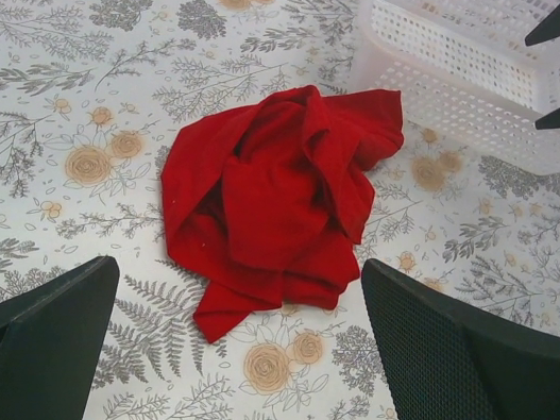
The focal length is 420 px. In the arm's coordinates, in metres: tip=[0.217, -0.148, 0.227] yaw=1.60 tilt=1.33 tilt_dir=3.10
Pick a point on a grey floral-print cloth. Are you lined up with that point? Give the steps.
Grey floral-print cloth: pixel (61, 70)
Where the gripper would land if lowered straight down: (168, 349)
Error right in the picture ~ -0.128 m
Error up in the picture ~ 0.258 m
Picture right, in the arm's axes = (cos(yaw), sin(yaw)) = (cos(1.60), sin(1.60)) = (-0.029, 1.000)
Picture up, in the arm's axes = (-sin(yaw), cos(yaw)) = (-1.000, -0.029)
Move = error right * picture right + error up * picture up = -0.128 * (-0.029, 1.000) + 0.258 * (-1.000, -0.029) = (-0.254, -0.135) m
Goal = tip + move = (0.217, -0.148) + (-0.254, -0.135) = (-0.037, -0.283) m
Length of the move = sqrt((-0.254)**2 + (-0.135)**2) = 0.288 m
Lined up (within 0.02 m)? 0.288 >= 0.02, so no
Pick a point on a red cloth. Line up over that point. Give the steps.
Red cloth: pixel (268, 195)
Where the gripper would land if lowered straight down: (168, 349)
Error right in the picture ~ 0.060 m
Error up in the picture ~ 0.108 m
Picture right, in the arm's axes = (cos(yaw), sin(yaw)) = (cos(1.60), sin(1.60)) = (-0.029, 1.000)
Picture up, in the arm's axes = (-sin(yaw), cos(yaw)) = (-1.000, -0.029)
Move = error right * picture right + error up * picture up = 0.060 * (-0.029, 1.000) + 0.108 * (-1.000, -0.029) = (-0.110, 0.057) m
Goal = tip + move = (0.217, -0.148) + (-0.110, 0.057) = (0.107, -0.091) m
Length of the move = sqrt((-0.110)**2 + 0.057**2) = 0.124 m
Lined up already (within 0.02 m)? 0.124 >= 0.02, so no
